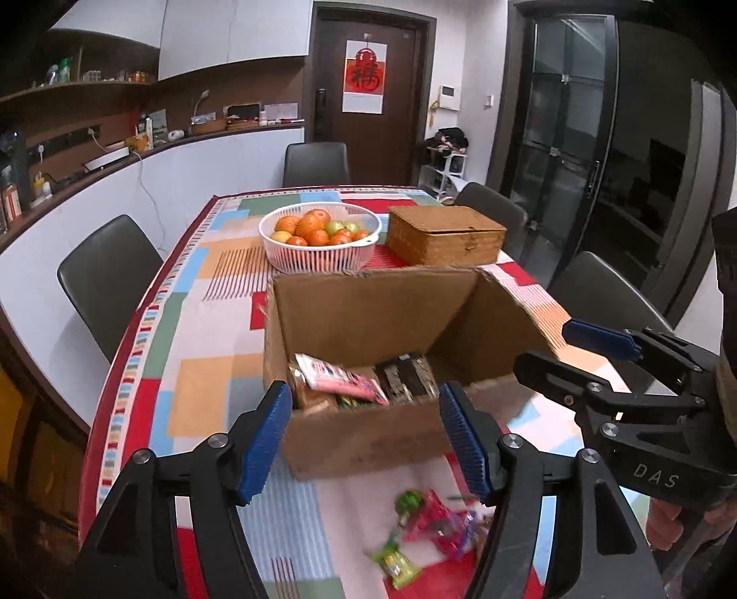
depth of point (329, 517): 0.2 m.
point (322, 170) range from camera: 1.5 m.
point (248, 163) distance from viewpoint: 1.5 m.
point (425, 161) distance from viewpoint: 2.1 m.
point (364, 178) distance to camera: 2.3 m.
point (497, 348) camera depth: 0.3 m.
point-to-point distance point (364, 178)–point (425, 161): 0.6 m.
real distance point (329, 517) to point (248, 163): 1.9 m.
